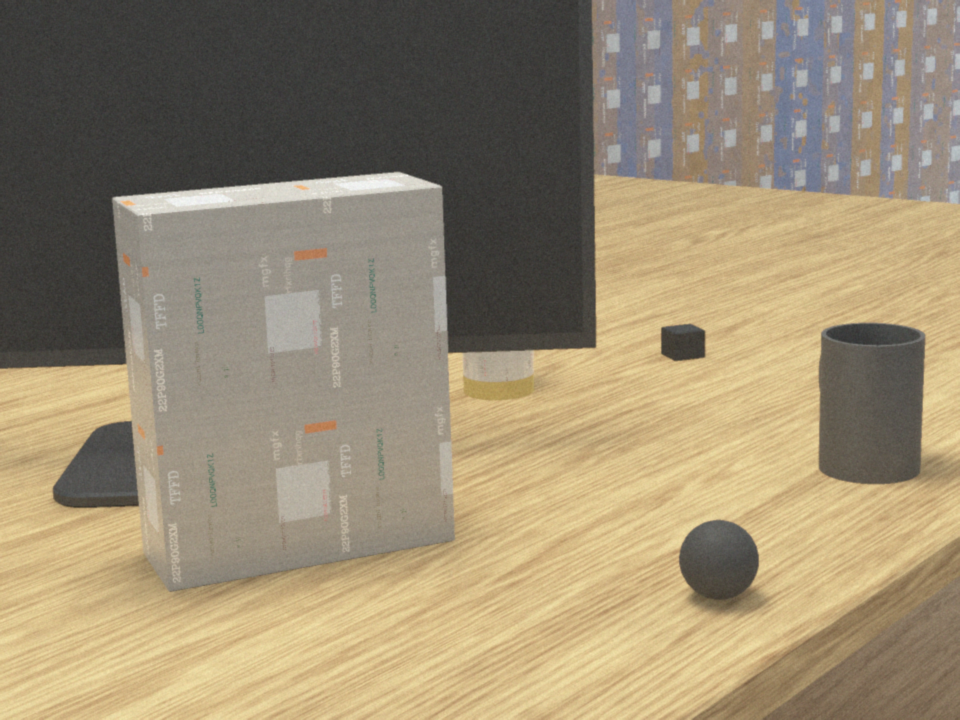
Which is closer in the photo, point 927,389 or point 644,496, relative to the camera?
point 644,496

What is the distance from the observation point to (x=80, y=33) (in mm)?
1066

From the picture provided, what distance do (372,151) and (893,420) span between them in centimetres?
38.1

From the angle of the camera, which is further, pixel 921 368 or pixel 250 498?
pixel 921 368

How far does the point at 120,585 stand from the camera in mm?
933

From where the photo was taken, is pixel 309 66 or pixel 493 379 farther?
pixel 493 379

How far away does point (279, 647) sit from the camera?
844 millimetres

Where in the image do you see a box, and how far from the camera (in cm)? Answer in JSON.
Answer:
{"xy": [286, 373], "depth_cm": 91.9}

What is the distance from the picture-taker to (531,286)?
3.654ft

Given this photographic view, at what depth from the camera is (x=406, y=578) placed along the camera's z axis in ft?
3.05

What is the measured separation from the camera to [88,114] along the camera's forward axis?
1.08m

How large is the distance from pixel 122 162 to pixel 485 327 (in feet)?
0.87

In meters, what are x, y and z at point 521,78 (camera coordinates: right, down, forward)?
(0.027, -0.185, 1.079)

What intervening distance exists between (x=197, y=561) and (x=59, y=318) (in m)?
0.27

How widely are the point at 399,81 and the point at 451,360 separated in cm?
37.8

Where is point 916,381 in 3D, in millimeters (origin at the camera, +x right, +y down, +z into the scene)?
(280, 14, 1054)

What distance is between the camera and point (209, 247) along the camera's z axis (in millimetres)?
886

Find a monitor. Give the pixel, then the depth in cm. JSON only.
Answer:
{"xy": [291, 119], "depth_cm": 108.3}

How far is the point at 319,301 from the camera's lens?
91.8 centimetres
